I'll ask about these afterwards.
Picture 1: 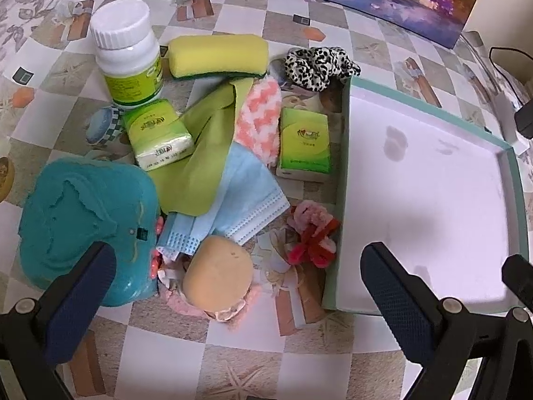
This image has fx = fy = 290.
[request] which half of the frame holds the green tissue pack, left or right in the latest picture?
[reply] left
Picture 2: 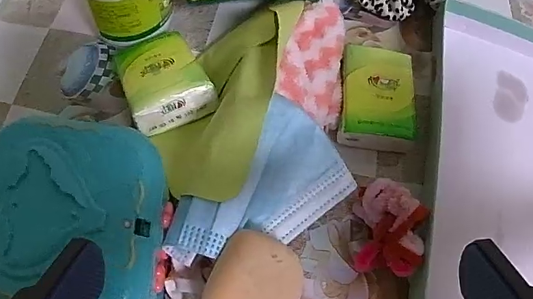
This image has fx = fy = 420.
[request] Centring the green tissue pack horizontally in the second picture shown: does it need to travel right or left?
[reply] right
